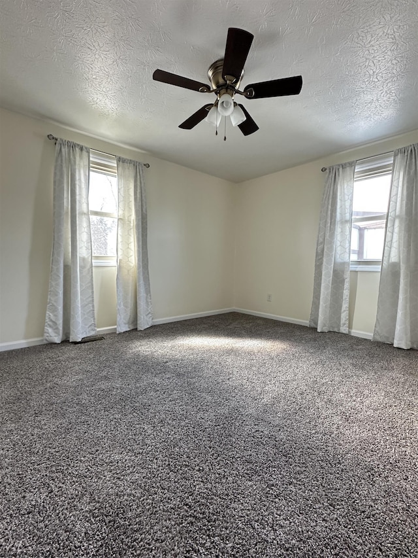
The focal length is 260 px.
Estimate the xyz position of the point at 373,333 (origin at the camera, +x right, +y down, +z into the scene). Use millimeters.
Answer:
(1998, 665, 3156)

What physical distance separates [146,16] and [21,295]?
2678mm

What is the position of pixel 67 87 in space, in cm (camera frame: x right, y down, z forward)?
(-124, -168, 228)

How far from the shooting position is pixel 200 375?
6.97ft

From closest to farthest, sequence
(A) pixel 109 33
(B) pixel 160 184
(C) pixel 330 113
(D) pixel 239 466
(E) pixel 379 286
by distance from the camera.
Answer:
1. (D) pixel 239 466
2. (A) pixel 109 33
3. (C) pixel 330 113
4. (E) pixel 379 286
5. (B) pixel 160 184

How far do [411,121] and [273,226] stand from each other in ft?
6.87

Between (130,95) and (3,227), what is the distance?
181 cm

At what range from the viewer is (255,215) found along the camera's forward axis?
15.3ft

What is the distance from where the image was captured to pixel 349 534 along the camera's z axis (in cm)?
86

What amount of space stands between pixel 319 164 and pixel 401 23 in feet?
7.15

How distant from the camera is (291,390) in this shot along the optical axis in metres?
1.87

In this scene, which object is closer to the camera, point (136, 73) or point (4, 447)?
point (4, 447)

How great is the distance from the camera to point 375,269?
3244 mm

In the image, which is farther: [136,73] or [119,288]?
[119,288]

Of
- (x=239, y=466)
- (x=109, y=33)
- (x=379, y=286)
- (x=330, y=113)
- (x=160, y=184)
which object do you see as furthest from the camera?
(x=160, y=184)

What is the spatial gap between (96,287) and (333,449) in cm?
297

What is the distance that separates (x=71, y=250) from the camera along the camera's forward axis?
2928 mm

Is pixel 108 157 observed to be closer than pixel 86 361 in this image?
No

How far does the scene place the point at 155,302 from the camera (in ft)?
12.8

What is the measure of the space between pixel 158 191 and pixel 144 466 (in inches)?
137

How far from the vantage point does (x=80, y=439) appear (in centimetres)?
132

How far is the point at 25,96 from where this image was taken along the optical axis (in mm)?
2416

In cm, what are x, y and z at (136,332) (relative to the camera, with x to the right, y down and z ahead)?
(-96, 70, 342)
